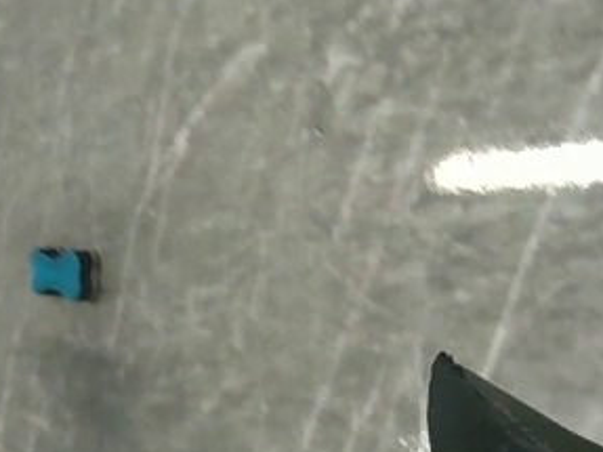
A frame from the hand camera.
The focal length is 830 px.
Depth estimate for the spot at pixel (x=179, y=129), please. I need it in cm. 53.9 cm
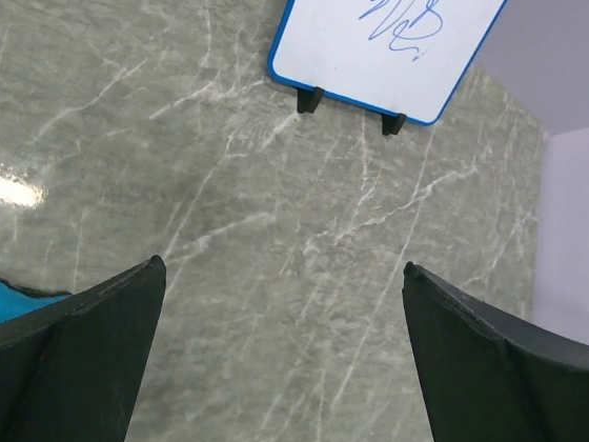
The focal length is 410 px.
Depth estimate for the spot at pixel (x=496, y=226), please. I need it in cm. 75.1 cm
